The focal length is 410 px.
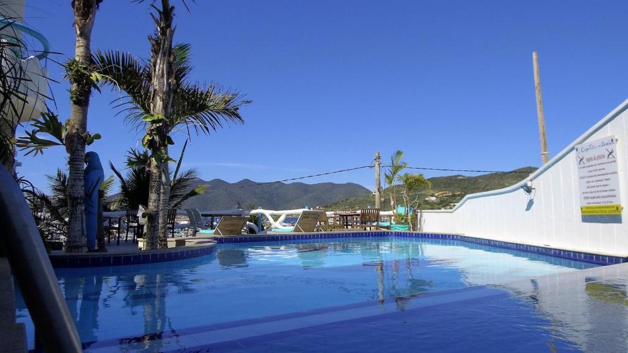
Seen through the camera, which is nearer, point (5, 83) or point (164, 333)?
point (5, 83)

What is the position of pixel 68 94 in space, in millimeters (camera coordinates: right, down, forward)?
(-4377, -1459, 7336)

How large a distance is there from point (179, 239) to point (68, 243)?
2.40 meters

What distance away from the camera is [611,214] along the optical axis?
6859mm

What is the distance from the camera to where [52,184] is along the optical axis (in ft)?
41.2

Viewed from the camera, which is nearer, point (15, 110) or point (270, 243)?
point (15, 110)

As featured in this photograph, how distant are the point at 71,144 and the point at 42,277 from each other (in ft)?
25.0

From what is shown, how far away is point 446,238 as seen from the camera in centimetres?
1266

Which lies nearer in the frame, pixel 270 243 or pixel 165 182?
pixel 165 182

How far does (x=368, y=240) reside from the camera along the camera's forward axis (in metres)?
13.9

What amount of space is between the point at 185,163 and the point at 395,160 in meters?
9.18

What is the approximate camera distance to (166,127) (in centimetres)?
816

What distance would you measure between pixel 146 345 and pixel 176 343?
0.63 ft

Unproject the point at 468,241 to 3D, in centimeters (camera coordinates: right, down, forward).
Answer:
(438, 183, 1163)

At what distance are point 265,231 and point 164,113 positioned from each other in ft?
26.2

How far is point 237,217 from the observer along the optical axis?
1210 cm

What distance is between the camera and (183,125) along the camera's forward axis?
9656 millimetres

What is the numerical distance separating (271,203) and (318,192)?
12974mm

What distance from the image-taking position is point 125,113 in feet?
32.1

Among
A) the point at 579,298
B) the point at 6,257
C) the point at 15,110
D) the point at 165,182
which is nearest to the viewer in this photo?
the point at 6,257

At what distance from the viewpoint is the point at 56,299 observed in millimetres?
686

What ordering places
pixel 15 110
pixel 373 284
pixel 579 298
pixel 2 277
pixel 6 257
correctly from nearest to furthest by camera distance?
pixel 6 257
pixel 15 110
pixel 2 277
pixel 579 298
pixel 373 284

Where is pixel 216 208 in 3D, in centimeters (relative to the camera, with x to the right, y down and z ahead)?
(-1127, 366, 4775)
